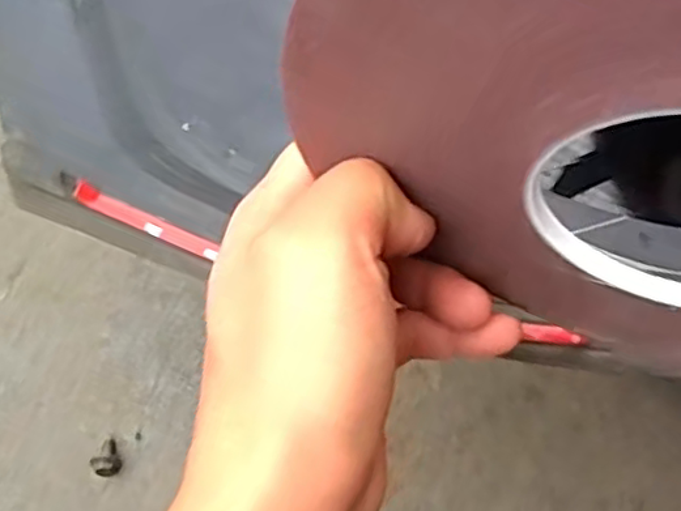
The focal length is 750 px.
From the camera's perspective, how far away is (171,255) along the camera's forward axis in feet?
0.841

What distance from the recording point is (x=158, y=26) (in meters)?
0.294

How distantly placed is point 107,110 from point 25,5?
5.1cm

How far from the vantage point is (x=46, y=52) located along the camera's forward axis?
0.275m

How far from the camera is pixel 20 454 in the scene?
1.647 ft

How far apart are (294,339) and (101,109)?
147 mm

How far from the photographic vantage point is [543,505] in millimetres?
488

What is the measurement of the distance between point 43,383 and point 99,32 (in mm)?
311

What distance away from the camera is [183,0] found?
302mm

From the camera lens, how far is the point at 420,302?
0.780ft

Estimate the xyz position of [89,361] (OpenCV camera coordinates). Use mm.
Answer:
(-174, 74, 519)

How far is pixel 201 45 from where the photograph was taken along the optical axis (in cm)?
29.4

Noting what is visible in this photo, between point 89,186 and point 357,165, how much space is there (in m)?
0.112

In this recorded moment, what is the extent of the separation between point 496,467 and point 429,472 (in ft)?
0.147

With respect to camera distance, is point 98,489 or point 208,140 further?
point 98,489

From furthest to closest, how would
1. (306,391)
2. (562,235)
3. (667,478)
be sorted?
(667,478) > (562,235) > (306,391)

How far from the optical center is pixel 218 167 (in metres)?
0.274

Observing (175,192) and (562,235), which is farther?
(175,192)

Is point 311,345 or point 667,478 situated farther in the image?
point 667,478

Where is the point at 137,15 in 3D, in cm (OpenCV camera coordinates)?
(-7.8, -9.3, 29.5)

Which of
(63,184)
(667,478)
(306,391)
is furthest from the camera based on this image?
(667,478)

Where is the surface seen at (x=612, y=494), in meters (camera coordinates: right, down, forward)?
(0.179, 0.157, 0.485)
